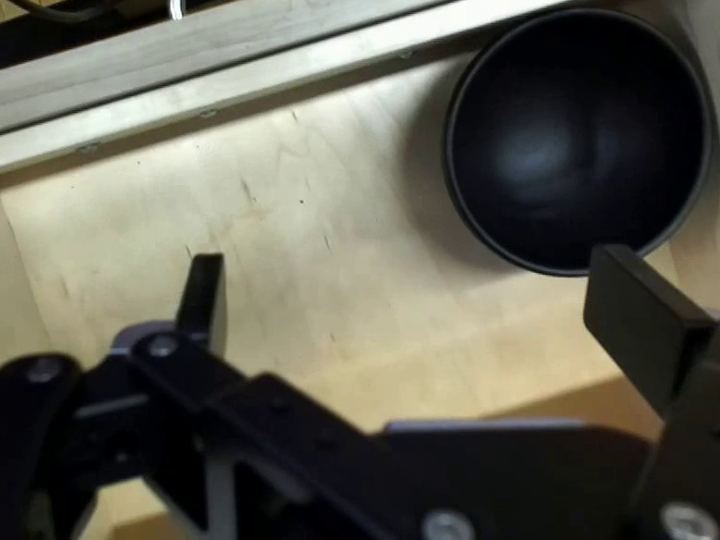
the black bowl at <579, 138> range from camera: 346 millimetres
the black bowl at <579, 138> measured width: 119 millimetres
